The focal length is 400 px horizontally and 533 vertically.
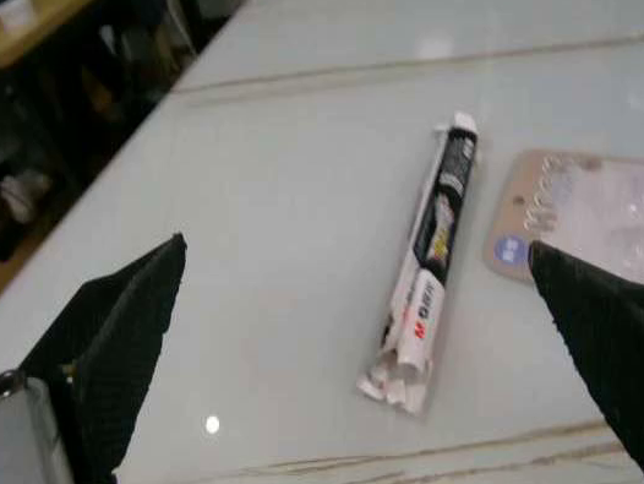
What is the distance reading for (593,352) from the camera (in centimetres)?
9.3

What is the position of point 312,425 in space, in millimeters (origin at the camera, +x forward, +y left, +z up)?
(227, 5, -78)

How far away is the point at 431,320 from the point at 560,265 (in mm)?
129

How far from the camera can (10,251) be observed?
1744 mm

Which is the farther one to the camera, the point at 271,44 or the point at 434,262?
the point at 271,44

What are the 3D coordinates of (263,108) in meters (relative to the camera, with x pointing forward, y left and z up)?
(0.442, 0.065, 0.112)

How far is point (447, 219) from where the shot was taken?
261 millimetres

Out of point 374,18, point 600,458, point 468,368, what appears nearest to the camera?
point 600,458

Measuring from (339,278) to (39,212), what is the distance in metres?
1.976

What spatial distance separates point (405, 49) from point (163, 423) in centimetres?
36.9

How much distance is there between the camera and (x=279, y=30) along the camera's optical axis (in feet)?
1.835

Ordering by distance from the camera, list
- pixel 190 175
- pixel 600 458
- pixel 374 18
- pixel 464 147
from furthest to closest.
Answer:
pixel 374 18, pixel 190 175, pixel 464 147, pixel 600 458

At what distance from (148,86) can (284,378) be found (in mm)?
1933

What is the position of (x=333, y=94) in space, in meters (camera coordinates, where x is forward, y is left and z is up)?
(0.424, -0.012, 0.117)

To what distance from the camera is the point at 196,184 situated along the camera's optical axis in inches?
15.25

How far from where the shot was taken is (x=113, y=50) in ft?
6.504

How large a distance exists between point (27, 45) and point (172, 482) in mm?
1114

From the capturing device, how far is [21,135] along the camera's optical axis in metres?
1.632

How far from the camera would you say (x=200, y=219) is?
0.355 m

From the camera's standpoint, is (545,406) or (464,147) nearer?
(545,406)

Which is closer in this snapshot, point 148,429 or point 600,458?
point 600,458

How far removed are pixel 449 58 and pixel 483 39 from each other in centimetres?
4.0

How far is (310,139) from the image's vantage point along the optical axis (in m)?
0.387
